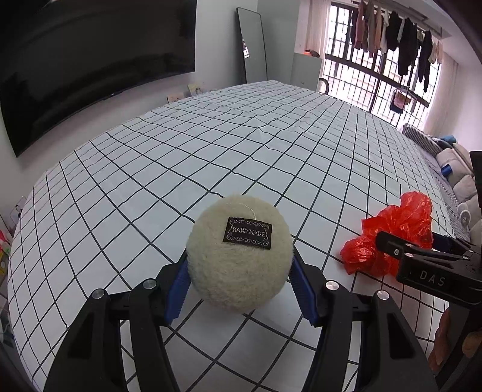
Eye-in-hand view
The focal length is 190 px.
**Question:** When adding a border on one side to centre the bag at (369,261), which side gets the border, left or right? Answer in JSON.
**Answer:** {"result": "right"}

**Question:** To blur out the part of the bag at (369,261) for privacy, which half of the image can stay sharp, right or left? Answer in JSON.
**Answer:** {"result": "left"}

